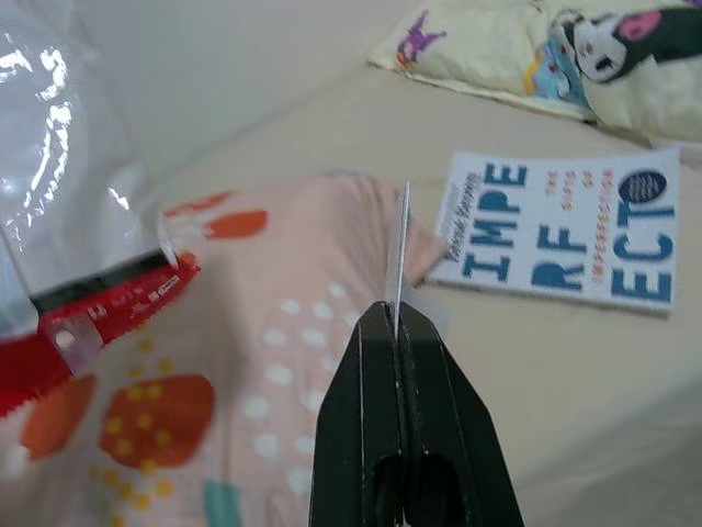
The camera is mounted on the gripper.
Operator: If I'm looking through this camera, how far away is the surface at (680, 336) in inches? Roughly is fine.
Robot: 14
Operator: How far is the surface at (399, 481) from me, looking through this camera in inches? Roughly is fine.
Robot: 3
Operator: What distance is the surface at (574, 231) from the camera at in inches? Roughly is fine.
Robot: 17
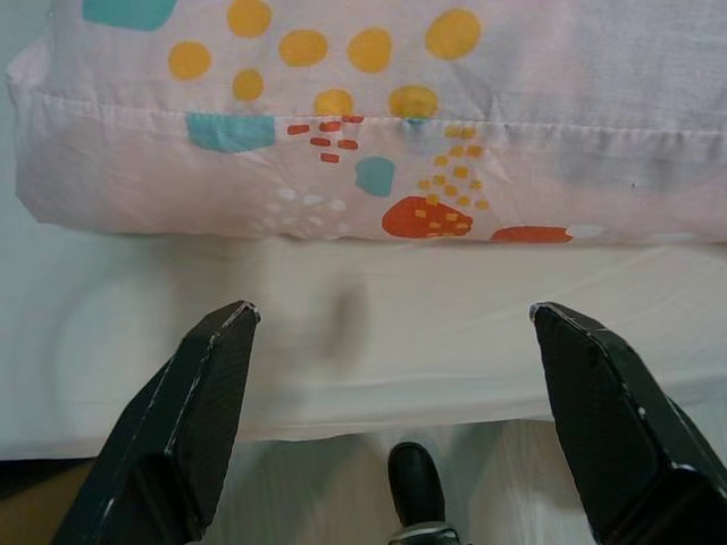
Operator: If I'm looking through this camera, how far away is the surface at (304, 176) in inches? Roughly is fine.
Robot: 7
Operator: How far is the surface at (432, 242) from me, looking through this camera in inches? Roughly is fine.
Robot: 10
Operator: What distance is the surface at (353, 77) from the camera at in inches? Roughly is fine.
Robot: 6
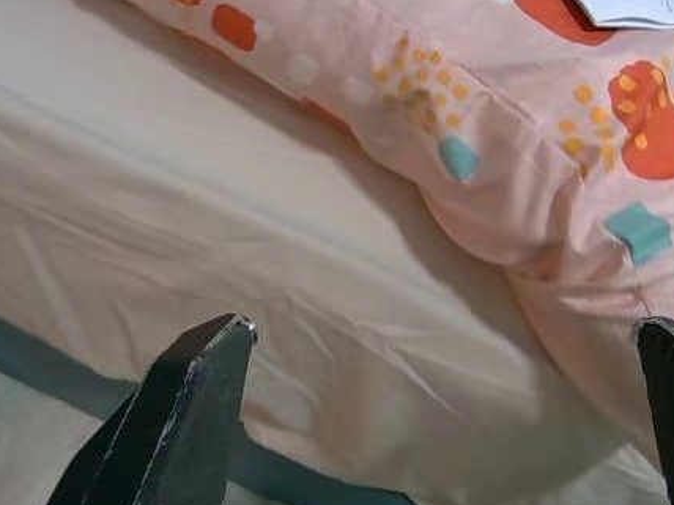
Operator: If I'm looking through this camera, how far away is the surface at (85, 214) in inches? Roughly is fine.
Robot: 17
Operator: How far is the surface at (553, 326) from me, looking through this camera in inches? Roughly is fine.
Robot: 15
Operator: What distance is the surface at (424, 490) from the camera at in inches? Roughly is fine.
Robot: 20
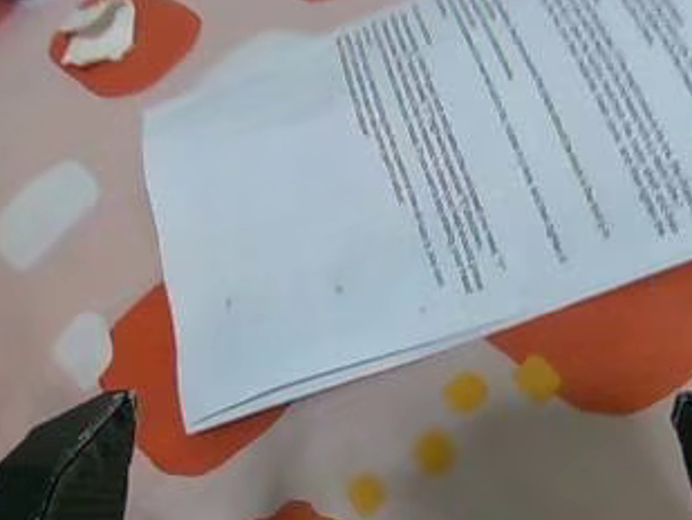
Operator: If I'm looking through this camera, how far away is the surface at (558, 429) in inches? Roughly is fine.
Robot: 8
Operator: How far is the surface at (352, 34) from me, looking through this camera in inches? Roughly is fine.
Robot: 11
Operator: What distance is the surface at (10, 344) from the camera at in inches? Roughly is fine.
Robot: 11
